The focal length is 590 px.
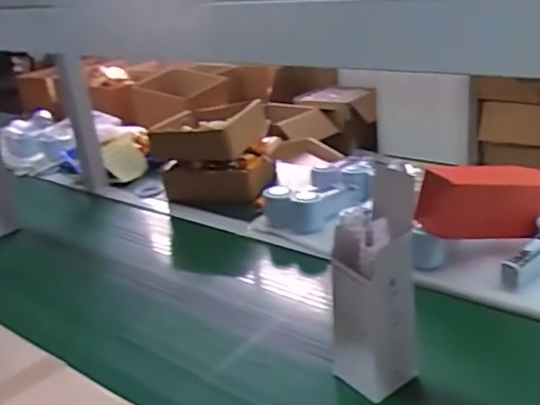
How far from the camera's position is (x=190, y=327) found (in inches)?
33.07

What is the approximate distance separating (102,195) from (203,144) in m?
0.28

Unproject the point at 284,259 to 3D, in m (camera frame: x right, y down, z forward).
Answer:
(0.026, 0.104, 1.088)

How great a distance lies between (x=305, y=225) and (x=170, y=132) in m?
0.40

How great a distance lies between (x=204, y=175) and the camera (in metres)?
1.19

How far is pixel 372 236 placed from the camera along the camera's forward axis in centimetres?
61.1

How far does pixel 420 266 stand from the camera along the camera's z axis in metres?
0.86

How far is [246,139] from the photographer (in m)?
1.24

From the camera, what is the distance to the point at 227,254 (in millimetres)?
1234

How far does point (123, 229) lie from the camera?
4.347ft

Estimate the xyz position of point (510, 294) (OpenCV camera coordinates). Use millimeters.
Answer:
(320, 123, 783)

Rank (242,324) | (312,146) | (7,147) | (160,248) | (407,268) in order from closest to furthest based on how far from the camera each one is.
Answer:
(407,268)
(242,324)
(160,248)
(7,147)
(312,146)

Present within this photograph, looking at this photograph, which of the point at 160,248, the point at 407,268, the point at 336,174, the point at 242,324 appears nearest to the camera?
the point at 407,268

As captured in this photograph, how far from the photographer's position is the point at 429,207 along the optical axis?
0.86 metres

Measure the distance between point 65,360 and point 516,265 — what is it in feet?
2.02

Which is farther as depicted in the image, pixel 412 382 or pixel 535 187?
pixel 535 187

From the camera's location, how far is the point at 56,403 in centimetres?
68.3

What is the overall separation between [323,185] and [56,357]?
1.850 feet

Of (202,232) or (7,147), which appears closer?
(202,232)

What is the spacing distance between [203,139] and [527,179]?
25.61 inches

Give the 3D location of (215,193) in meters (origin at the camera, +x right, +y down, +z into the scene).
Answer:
(-0.111, -0.019, 1.198)

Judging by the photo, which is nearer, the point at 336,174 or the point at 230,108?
the point at 336,174

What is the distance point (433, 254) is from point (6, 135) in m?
1.26
